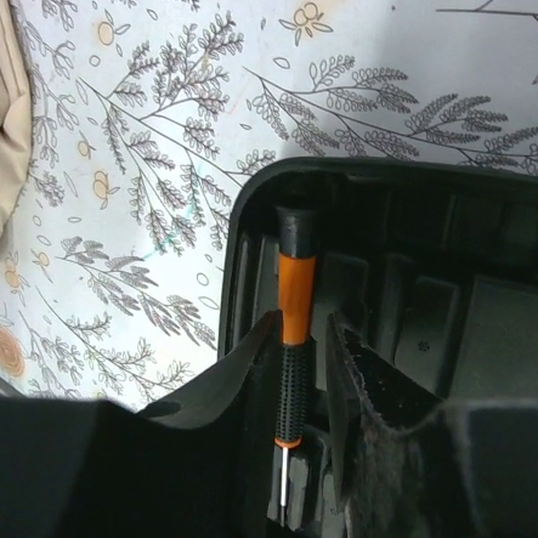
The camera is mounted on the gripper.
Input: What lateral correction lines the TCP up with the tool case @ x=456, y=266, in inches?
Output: 1.8 in to the right
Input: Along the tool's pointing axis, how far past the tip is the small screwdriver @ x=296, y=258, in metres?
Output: approximately 0.013 m
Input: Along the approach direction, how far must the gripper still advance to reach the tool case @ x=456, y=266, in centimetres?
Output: approximately 0.7 cm
